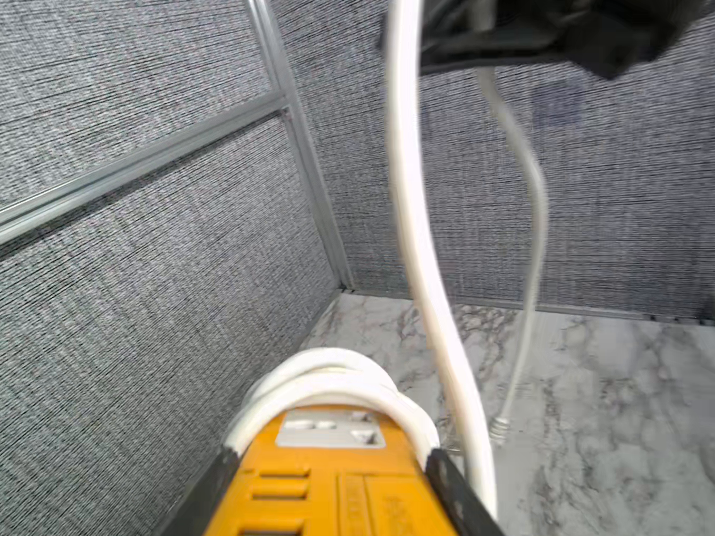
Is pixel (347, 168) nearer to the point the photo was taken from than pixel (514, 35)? No.
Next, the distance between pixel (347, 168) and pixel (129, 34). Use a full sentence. Taking depth into account, pixel (347, 168) and pixel (129, 34) are 45.2 centimetres apart.
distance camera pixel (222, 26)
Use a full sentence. Pixel (222, 26) has a depth from the camera of 62.2 centimetres.
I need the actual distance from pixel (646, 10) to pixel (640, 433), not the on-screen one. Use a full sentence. The vector from pixel (646, 10) to pixel (640, 433) has a length of 53.1 centimetres.
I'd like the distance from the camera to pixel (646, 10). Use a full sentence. Pixel (646, 10) has a depth from the camera of 13.0 centimetres.
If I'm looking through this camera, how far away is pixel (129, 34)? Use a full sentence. The z-distance from the camera to pixel (129, 34) is 48.7 centimetres.
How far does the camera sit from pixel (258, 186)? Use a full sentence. The photo places pixel (258, 186) at a depth of 71.5 centimetres.
